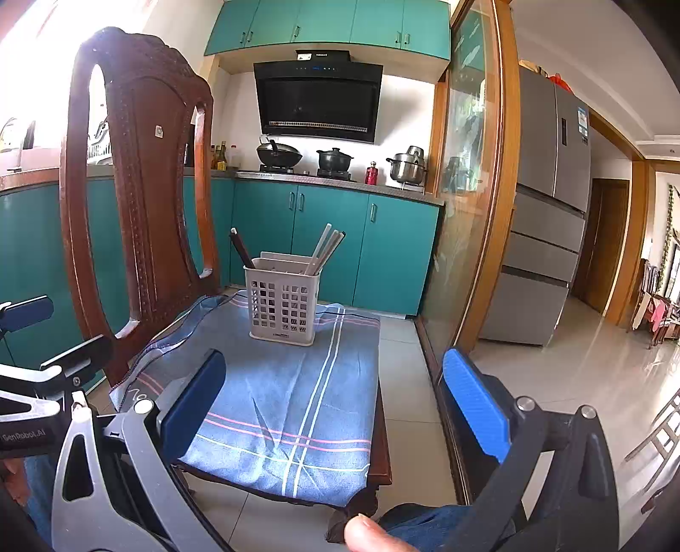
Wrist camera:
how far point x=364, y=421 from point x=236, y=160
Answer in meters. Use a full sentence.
Measured point to point, point x=364, y=421 and point x=236, y=160 are 2.13 m apart.
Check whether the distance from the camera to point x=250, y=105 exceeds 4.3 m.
no
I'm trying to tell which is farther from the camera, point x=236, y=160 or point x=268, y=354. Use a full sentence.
Of point x=236, y=160 and point x=268, y=354, the camera is farther from point x=236, y=160.
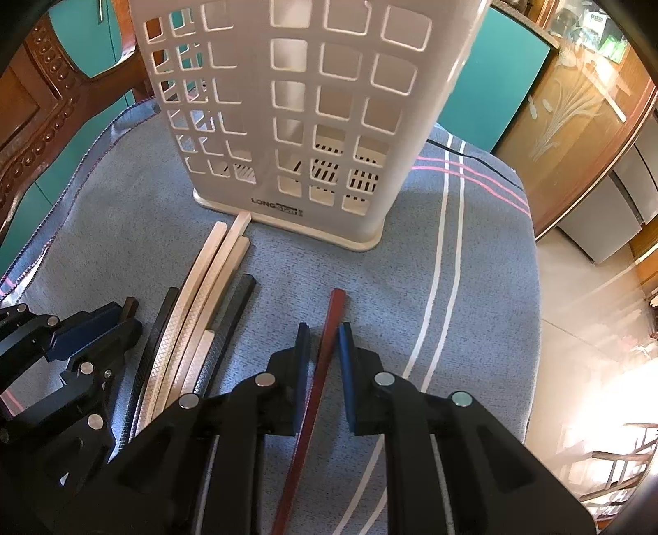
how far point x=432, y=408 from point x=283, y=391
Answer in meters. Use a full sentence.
Measured point to point, point x=432, y=408 and point x=283, y=391 are 0.05 m apart.
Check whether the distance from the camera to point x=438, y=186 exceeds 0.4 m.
no
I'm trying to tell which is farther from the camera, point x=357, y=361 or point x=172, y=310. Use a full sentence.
Of point x=357, y=361 and point x=172, y=310, the camera is farther from point x=172, y=310.
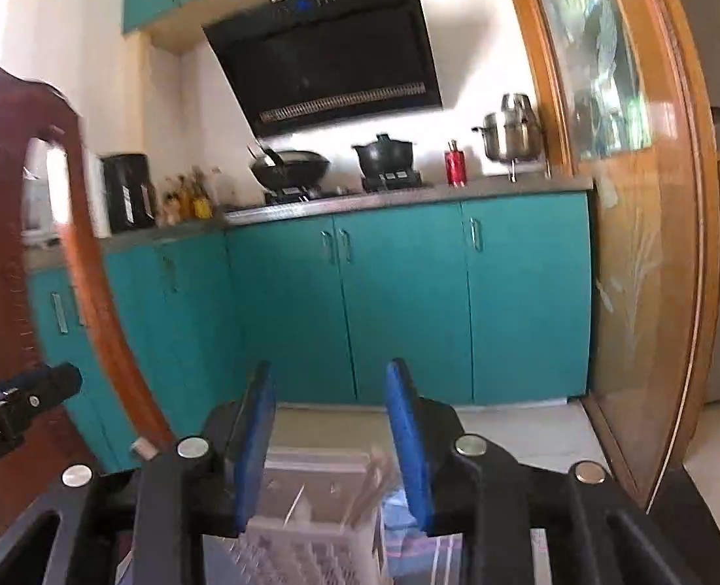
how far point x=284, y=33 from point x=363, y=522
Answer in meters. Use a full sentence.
Measured point to point, point x=284, y=33 and point x=363, y=522 are 1.66 m apart.
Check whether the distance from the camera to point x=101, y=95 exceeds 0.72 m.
yes
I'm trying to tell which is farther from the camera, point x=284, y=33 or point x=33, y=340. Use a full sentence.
Of point x=284, y=33 and point x=33, y=340, the camera is farther from point x=284, y=33.
